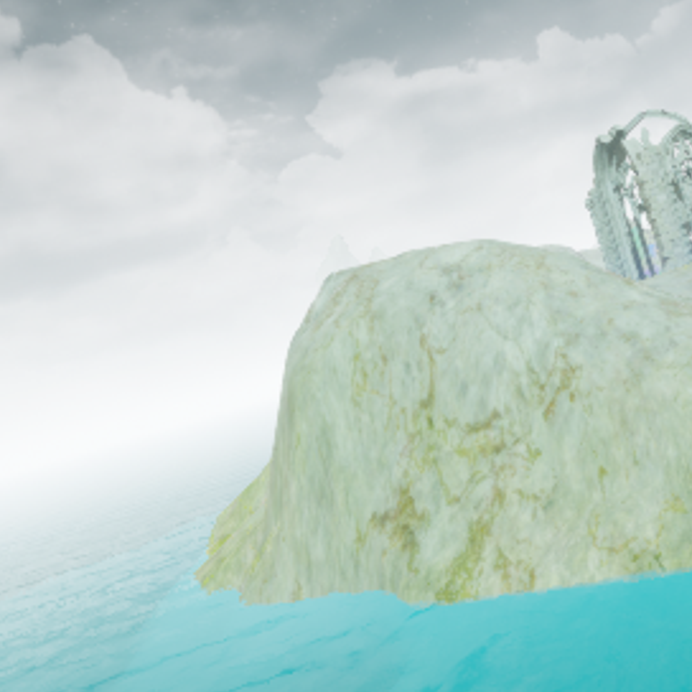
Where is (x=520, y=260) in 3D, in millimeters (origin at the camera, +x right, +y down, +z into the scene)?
(4993, -2389, 22247)

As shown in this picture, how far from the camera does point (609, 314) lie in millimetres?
19620

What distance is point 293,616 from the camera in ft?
74.7

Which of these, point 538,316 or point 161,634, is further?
point 161,634

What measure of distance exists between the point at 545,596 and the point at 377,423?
732cm

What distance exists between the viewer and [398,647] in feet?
64.3

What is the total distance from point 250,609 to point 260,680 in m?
2.35

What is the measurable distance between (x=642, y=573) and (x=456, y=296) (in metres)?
9.52

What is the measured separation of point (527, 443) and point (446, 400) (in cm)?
284

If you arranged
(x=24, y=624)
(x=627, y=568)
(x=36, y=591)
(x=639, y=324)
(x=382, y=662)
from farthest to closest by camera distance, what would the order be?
1. (x=36, y=591)
2. (x=24, y=624)
3. (x=382, y=662)
4. (x=639, y=324)
5. (x=627, y=568)

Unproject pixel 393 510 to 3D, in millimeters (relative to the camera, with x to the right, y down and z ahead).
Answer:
(1374, 4199, 21195)

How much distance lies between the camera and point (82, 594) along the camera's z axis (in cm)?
4922

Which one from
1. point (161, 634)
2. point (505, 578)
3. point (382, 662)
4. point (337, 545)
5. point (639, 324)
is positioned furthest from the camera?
point (161, 634)

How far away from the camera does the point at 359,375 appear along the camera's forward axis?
2317 cm

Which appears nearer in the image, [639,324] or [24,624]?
[639,324]

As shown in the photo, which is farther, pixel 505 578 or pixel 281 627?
pixel 281 627

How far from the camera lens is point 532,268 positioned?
21.8 metres

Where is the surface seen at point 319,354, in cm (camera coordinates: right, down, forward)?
(-58, 24, 2438)

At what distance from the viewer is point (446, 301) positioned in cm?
2264

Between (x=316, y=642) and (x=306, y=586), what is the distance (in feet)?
4.77

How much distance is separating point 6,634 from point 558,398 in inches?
1403

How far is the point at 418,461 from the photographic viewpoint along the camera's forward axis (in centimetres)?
2115

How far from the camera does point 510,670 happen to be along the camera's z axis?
15873mm
